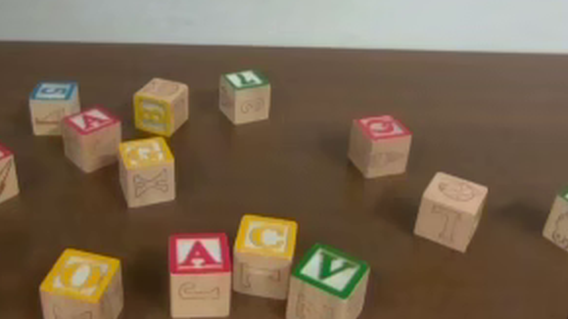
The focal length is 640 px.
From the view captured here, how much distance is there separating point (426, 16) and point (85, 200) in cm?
37.8

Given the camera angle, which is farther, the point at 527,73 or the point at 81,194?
the point at 527,73

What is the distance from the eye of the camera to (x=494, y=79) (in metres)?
0.59

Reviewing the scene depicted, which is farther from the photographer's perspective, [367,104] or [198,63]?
[198,63]

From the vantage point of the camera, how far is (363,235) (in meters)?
0.39

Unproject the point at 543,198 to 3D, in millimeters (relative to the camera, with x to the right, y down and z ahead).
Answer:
(168, 25, 442)

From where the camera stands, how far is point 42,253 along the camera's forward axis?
1.160 ft

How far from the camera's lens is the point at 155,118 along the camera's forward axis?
1.518 feet

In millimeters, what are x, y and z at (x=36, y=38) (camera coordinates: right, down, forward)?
(-243, -119, 594)

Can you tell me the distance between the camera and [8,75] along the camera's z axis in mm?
534

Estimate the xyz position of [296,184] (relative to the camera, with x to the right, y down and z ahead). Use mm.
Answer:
(7, 17, 431)

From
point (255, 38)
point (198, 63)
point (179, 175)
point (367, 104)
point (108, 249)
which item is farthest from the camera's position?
point (255, 38)

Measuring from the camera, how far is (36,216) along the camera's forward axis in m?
0.38

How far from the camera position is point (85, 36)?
0.60 m

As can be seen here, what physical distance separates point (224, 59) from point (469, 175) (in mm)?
248

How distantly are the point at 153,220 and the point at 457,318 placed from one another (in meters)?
0.18

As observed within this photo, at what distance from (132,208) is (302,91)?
207 mm

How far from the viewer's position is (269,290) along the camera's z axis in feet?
1.11

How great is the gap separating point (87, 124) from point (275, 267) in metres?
0.17

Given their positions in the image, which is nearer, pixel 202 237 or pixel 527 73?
pixel 202 237

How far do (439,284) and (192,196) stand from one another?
0.16m

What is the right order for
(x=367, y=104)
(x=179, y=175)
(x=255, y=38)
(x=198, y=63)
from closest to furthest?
(x=179, y=175) → (x=367, y=104) → (x=198, y=63) → (x=255, y=38)

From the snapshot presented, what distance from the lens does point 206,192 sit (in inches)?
16.39
